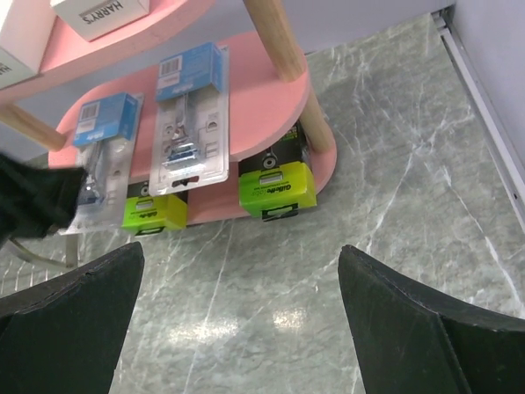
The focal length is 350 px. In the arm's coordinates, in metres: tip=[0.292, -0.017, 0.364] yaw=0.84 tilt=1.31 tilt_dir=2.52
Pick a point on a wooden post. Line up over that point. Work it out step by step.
Wooden post: at (10, 114)
Where the gripper would land: (357, 325)
Error right in the picture ≈ -0.363 m
Error up in the picture ≈ 0.244 m
Picture right, in the arm's axes = (cos(yaw), sin(yaw)) = (cos(0.84), sin(0.84)) = (0.667, 0.745)
Picture up, in the arm's axes = (-sin(yaw), cos(yaw)) = (-0.745, 0.667)
Move = error right × picture right + error up × picture up = -0.363 × (0.667, 0.745) + 0.244 × (-0.745, 0.667) = (-0.424, -0.108) m
New position = tip + move = (0.292, -0.017) + (-0.424, -0.108) = (-0.132, -0.125) m
Distance to move = √((-0.424)² + (-0.108)²) = 0.438 m
Lined up to begin with (within 0.02 m)? 0.438 ≥ 0.02, so no
